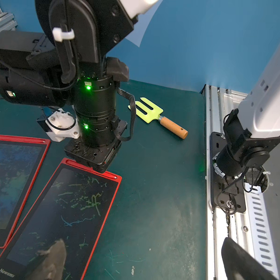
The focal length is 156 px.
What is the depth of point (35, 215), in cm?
29.2
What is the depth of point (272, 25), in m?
0.397
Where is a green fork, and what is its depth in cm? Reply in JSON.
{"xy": [148, 110], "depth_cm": 45.0}
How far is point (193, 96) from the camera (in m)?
0.513
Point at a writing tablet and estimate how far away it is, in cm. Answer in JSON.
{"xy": [68, 213], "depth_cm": 29.9}
